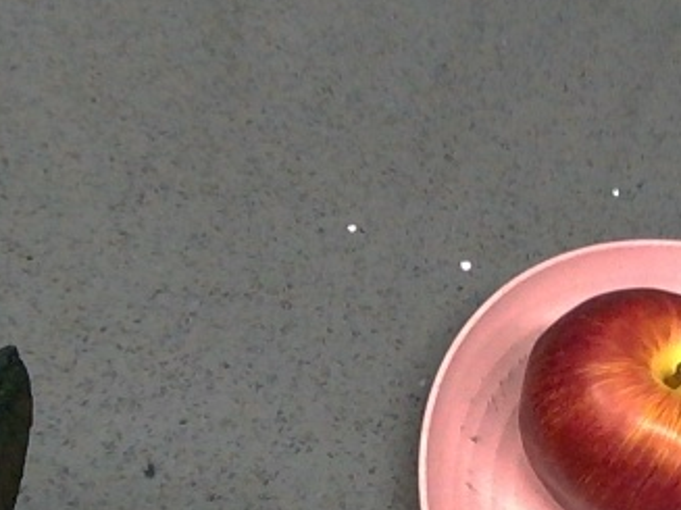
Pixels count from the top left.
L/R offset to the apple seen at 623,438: 87 millimeters to the right.
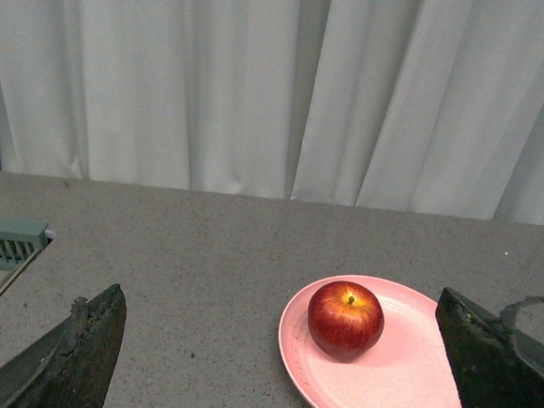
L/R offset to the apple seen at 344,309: 95 millimeters to the right.
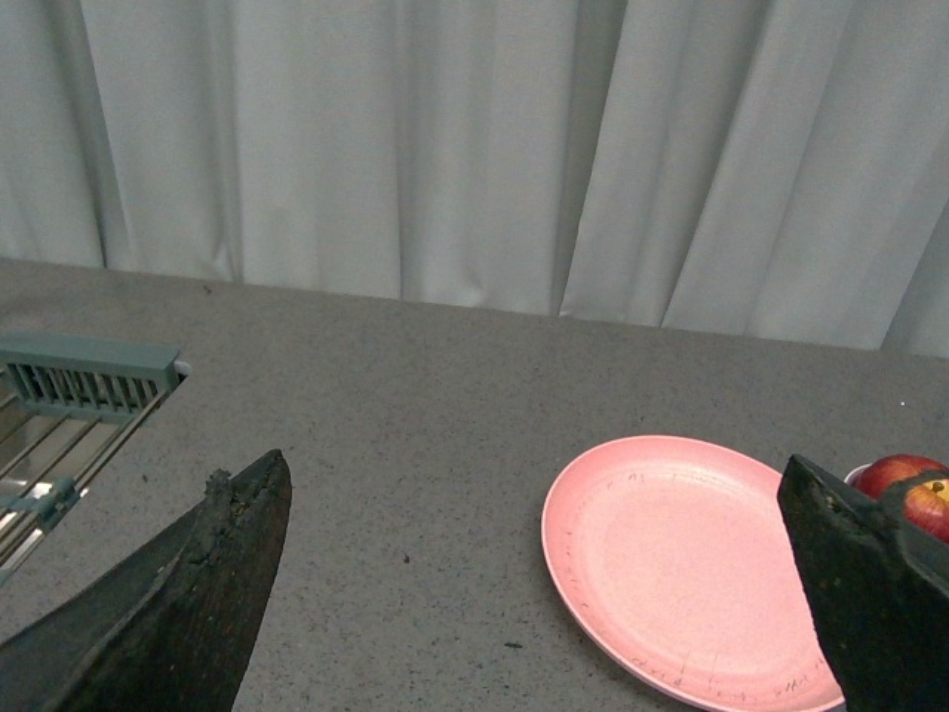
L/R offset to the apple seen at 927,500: 304 millimeters to the right.
